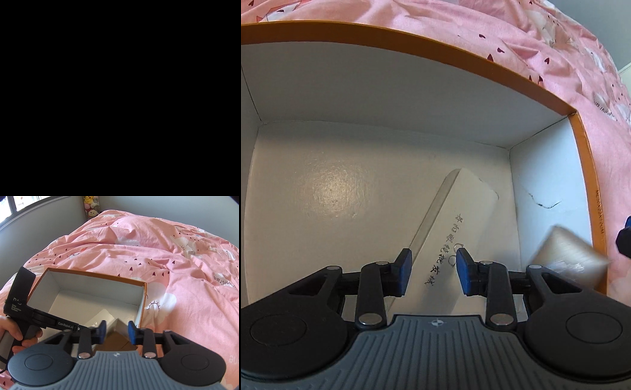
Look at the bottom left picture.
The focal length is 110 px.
| proximity winner the pink duvet at <171, 258> vs the point at <186, 248> | The pink duvet at <171, 258> |
| nearer item, the point at <44, 227> vs the point at <61, 282> | The point at <61, 282> |
| the point at <61, 293> distance from lens | 37.1 cm |
| camera depth of the point at <61, 312> | 33.4 cm |
| camera range to the point at <117, 206> | 146.3 cm |
